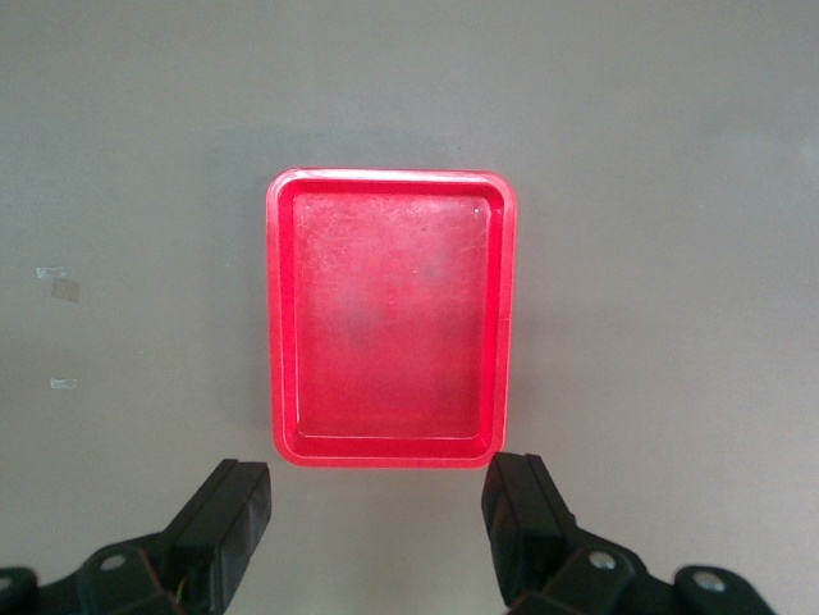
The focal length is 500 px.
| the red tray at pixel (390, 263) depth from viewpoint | 56.0cm |
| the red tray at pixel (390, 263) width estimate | 26.3cm |
